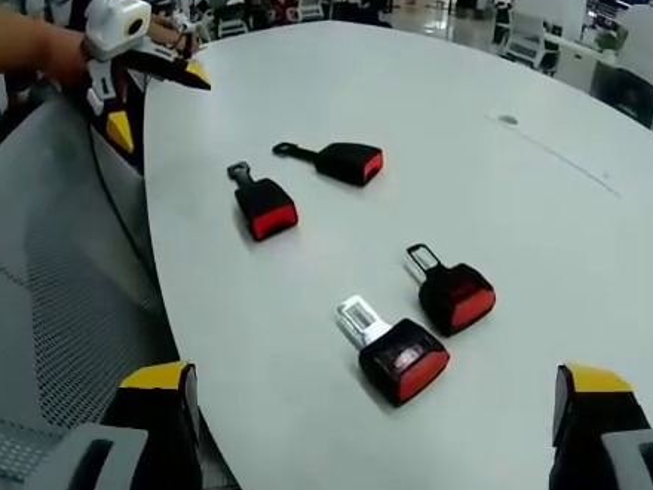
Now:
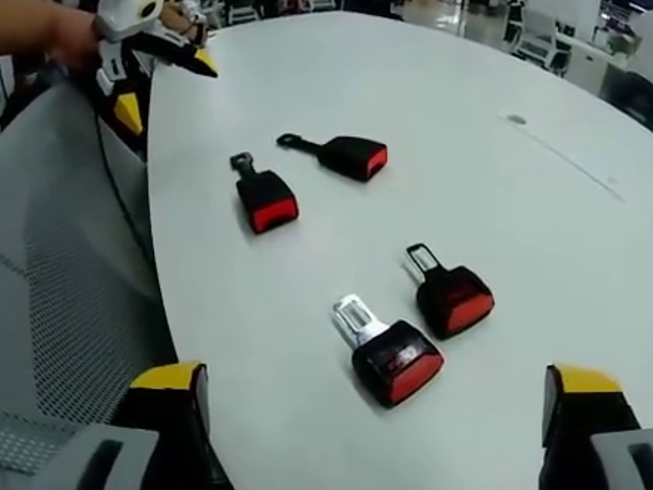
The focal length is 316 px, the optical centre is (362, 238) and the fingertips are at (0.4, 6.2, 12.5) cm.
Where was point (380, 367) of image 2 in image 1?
[388, 366]
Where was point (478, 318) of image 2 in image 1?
[481, 314]
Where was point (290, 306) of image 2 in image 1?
[293, 311]
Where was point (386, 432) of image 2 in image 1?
[395, 432]
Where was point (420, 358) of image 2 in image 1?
[426, 355]
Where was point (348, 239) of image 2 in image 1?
[348, 243]
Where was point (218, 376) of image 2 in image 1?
[217, 381]
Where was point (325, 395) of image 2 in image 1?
[331, 397]
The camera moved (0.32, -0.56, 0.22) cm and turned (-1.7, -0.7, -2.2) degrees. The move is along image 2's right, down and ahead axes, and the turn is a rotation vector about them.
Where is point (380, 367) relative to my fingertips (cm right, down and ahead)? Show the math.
Match in image 1: (388, 366)
Lens distortion: small
Without the rotation = (388, 366) rotated by (1.7, 0.7, 2.2) degrees = (387, 356)
Parallax in y = 356 - 367 = -11 px
Pixels from centre = 356 - 238 = 118 px
Depth = (focal length × move down - pixels from centre × move ahead) / parallax = (316 × (-0.56) - 118 × 0.22) / (-11) = (-176.96 - 25.96) / (-11) = -202.92 / (-11) = 18.4 cm
Right of the camera ≈ 1.2 cm
Down from the camera ≈ 8.1 cm
From the fingertips = (right, down, depth) - fingertips = (1.2, 8.1, 18.4) - (0.4, 6.2, 12.5) = (0.8, 1.9, 5.9) cm
Would closing now pinch that exact spot? no
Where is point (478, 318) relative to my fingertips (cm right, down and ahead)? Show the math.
Match in image 1: (481, 314)
Lens distortion: small
Without the rotation = (481, 314) rotated by (1.7, 0.7, 2.2) degrees = (482, 309)
Parallax in y = 309 - 318 = -9 px, too small to triangulate
Depth by eye ≈ 24.2 cm
Right of the camera ≈ 9.6 cm
Down from the camera ≈ 6.6 cm
From the fingertips = (right, down, depth) - fingertips = (9.6, 6.6, 24.2) - (0.4, 6.2, 12.5) = (9.2, 0.4, 11.7) cm
Would closing now pinch that exact spot? no
